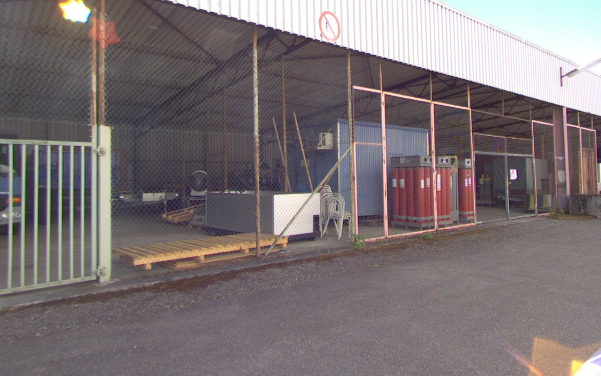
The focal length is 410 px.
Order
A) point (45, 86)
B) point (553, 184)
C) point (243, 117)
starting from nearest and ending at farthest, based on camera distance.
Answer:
1. point (45, 86)
2. point (553, 184)
3. point (243, 117)

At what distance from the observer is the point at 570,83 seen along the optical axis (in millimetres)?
15818

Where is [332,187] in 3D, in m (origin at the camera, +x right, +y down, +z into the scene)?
(0.85, -0.01, 11.11)

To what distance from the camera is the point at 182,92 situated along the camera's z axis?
1484 cm

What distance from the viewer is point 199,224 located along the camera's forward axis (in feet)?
34.9

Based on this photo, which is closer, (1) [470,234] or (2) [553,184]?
(1) [470,234]

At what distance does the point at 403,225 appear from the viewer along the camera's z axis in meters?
11.5

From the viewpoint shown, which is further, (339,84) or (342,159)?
(339,84)

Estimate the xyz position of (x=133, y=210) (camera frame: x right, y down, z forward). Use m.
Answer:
(-6.86, 0.90, 16.33)

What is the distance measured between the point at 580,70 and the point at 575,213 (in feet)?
18.3

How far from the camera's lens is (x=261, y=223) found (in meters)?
8.34

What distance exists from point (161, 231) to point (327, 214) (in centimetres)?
426

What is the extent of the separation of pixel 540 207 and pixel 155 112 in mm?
15025

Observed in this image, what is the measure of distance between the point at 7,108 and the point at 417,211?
16146mm

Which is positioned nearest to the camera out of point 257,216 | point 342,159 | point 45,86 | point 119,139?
point 257,216

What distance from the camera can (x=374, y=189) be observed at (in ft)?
38.8

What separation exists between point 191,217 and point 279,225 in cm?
464

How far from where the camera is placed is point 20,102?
14.9 metres

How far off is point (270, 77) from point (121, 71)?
5.23m

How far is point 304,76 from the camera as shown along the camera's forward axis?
15.0 metres

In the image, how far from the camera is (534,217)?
13555 mm

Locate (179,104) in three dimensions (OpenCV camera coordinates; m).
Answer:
(-4.61, -3.06, 15.07)

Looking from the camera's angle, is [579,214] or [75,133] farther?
[75,133]
